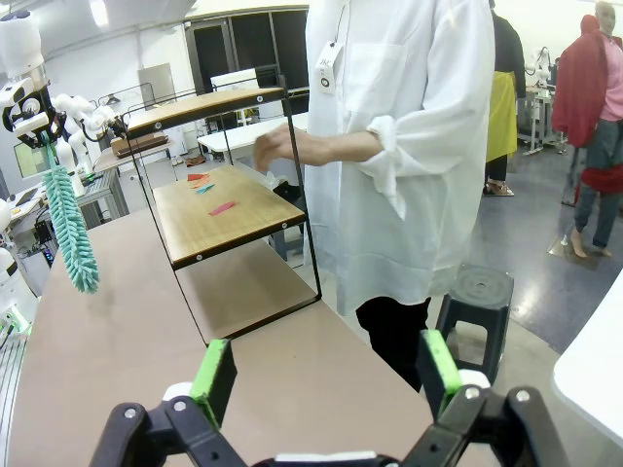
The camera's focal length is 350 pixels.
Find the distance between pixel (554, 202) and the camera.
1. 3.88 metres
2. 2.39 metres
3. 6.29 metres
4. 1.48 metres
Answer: 2.
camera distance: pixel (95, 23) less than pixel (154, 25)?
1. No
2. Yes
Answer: 2.
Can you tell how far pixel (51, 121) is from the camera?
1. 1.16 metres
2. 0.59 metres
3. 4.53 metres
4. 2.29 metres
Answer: 2.
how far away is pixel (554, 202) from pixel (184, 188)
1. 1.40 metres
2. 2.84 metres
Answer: 2.
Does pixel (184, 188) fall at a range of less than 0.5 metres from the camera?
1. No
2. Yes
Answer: 1.
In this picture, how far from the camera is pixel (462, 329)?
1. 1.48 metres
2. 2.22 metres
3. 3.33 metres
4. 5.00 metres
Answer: 1.
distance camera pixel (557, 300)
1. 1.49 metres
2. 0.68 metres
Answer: 1.
